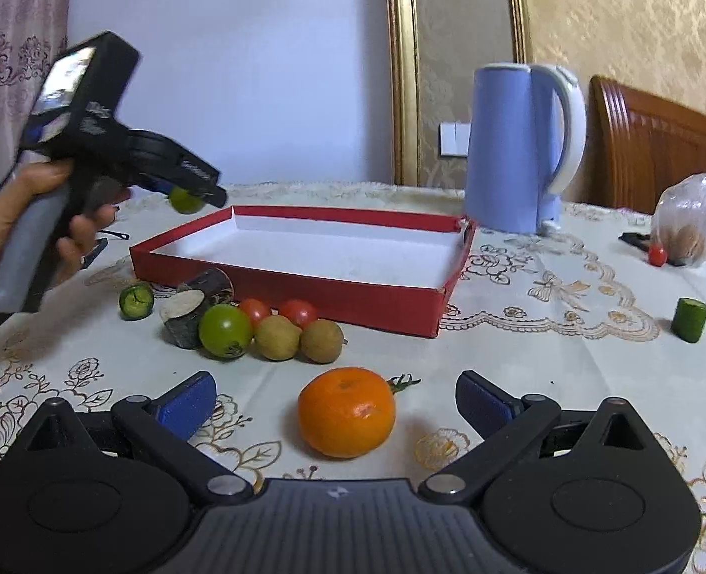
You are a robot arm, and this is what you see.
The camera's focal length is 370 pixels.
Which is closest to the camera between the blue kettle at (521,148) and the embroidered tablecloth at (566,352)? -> The embroidered tablecloth is nearer.
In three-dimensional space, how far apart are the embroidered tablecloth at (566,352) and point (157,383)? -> Around 10.4 in, point to point.
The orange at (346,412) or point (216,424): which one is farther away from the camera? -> Point (216,424), I'd say.
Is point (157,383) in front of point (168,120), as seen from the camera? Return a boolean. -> true
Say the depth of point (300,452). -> Depth: 6.3 in.
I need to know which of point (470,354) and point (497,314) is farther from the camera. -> Farther: point (497,314)
